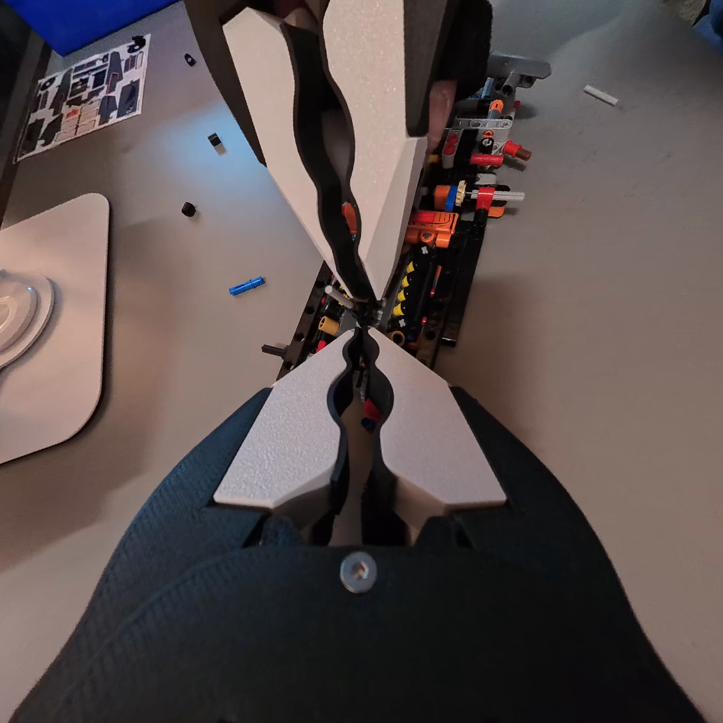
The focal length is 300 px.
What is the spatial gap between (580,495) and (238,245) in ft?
0.830

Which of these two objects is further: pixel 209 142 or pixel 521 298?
pixel 209 142

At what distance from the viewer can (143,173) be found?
0.900 ft

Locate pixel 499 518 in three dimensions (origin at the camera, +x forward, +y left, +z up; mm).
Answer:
(61, -27, -31)

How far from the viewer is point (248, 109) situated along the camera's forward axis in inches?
4.41

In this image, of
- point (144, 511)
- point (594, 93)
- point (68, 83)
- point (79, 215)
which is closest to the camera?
point (144, 511)

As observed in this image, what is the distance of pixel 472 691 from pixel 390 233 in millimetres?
121

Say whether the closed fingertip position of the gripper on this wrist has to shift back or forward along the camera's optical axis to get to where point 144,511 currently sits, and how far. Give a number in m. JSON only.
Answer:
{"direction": "back", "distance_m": 0.090}

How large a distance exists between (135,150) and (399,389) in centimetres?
36.6

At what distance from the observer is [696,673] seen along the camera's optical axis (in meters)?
0.110

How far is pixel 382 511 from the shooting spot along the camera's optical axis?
0.481 ft

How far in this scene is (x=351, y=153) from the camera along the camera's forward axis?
0.104m

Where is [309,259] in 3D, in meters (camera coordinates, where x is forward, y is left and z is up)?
(0.206, 0.035, 0.070)

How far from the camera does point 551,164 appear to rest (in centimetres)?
19.1

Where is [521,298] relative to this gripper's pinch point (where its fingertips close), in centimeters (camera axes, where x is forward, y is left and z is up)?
(1.6, -8.8, 2.0)

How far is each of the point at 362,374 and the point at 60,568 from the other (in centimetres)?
20.3

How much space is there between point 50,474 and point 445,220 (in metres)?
0.281

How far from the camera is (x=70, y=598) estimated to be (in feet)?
0.537

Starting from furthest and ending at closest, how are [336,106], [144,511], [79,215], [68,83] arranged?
[68,83] > [79,215] > [336,106] > [144,511]

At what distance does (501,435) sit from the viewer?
3.09 inches

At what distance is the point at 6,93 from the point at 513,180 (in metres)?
0.607

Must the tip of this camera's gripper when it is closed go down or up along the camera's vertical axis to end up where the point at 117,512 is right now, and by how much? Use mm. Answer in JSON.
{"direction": "down", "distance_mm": 102}

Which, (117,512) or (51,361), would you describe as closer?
(117,512)

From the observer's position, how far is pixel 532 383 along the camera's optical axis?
153 mm

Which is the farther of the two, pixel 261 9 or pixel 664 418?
pixel 664 418

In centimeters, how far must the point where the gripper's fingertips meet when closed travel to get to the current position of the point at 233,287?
11.3

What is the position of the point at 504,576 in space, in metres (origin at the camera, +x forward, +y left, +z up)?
(0.049, -0.023, -0.034)
